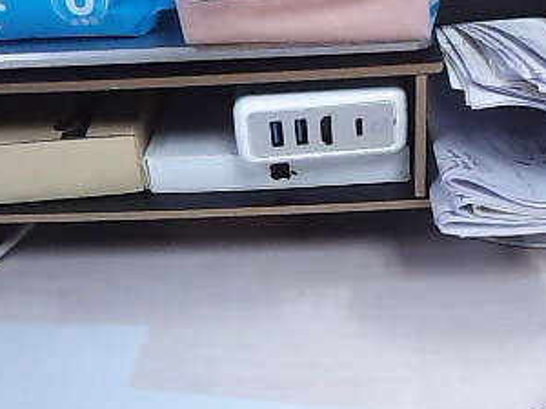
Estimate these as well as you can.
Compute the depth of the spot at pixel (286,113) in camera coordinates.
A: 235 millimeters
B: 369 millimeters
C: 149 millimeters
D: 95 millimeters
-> B
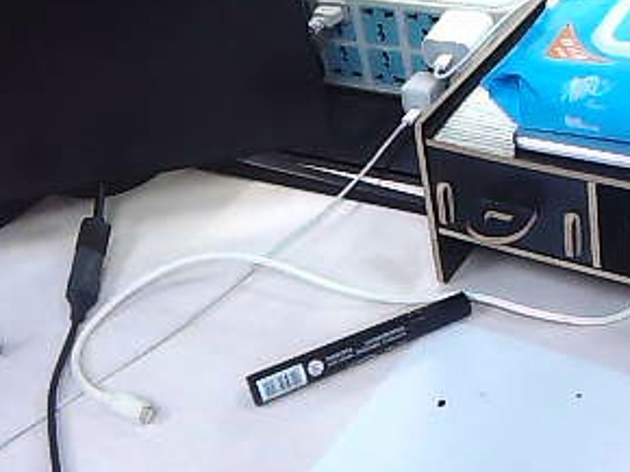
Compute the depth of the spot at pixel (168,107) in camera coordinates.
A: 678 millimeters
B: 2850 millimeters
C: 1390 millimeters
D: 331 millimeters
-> A
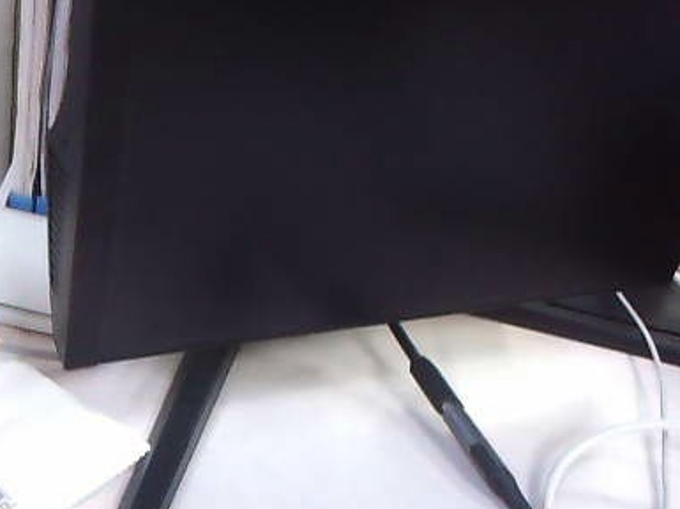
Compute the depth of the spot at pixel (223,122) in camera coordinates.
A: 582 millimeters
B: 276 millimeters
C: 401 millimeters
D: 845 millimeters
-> B
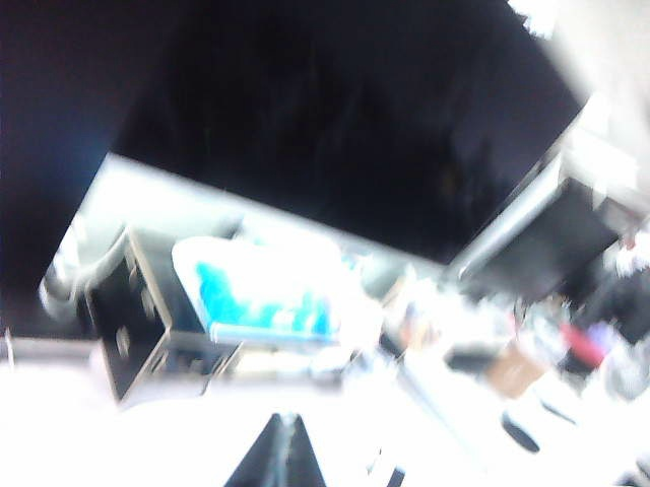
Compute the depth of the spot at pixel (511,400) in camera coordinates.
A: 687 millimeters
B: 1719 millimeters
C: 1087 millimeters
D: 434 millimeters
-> C
